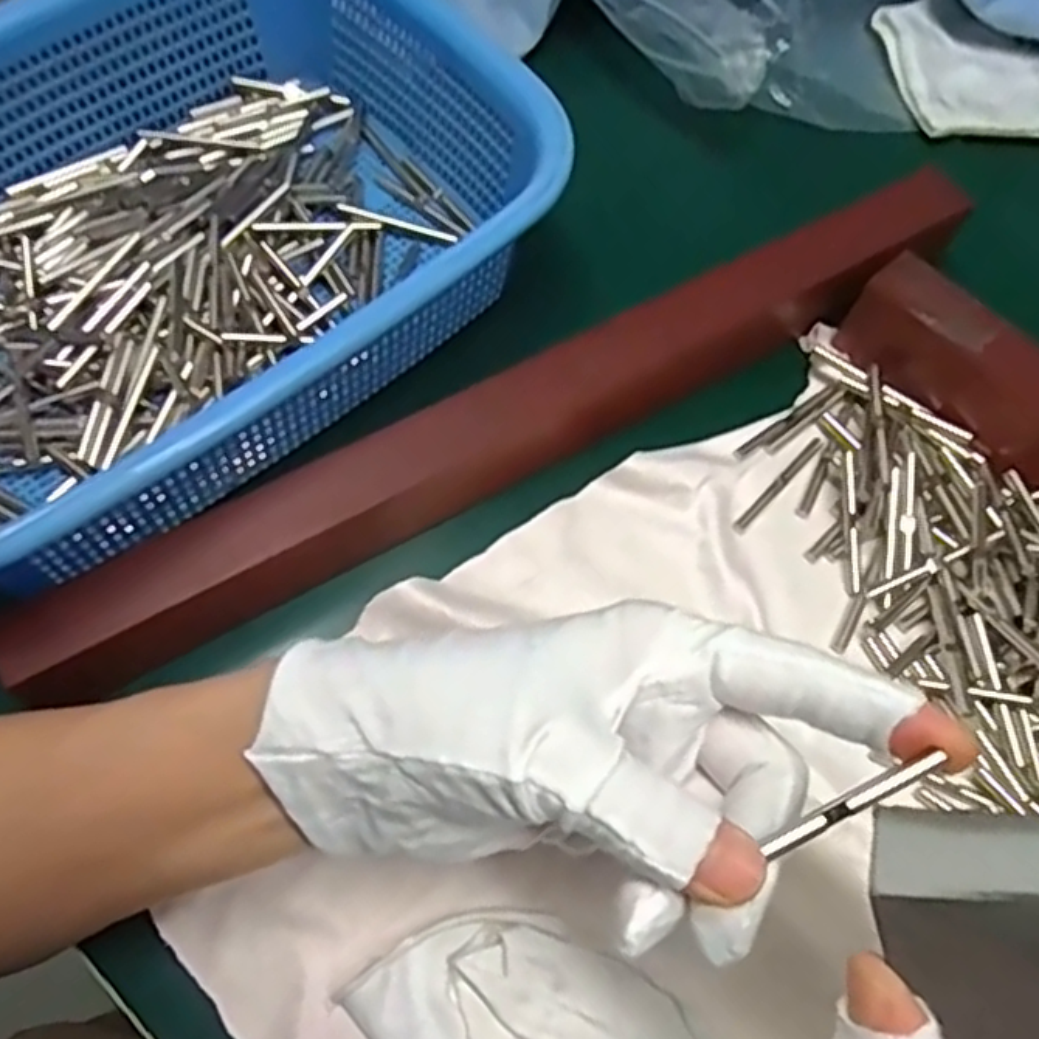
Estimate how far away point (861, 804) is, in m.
0.190
